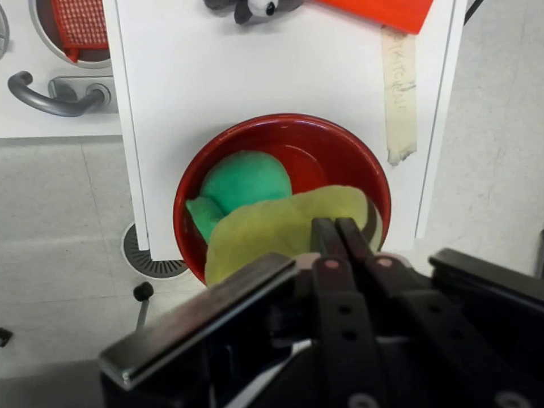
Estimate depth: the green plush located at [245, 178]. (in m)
The depth is 0.282 meters.
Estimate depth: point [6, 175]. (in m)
The depth is 1.138 meters.
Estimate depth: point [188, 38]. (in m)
The depth is 0.297 meters.
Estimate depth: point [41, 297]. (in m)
The depth is 1.299 meters.
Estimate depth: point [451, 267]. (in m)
The depth is 0.123 meters.
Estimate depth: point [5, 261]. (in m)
The depth is 1.243 meters.
